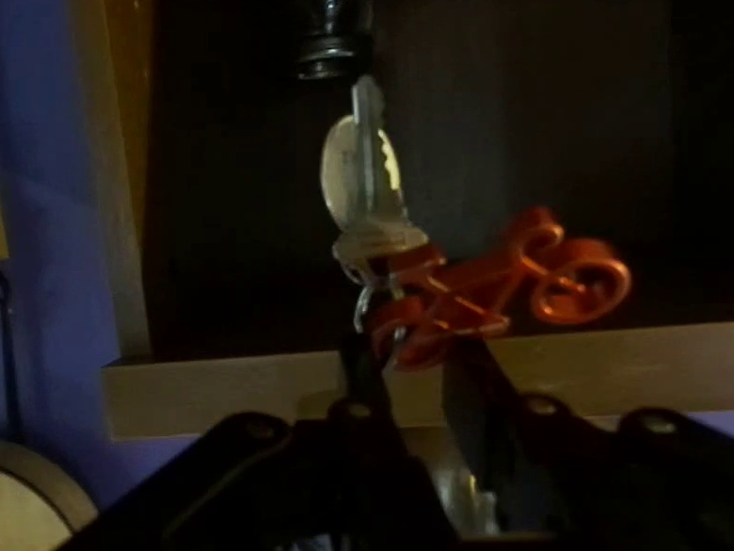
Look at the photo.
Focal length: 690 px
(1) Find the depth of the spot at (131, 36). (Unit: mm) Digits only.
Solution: 321
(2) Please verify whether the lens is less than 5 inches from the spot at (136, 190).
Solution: No
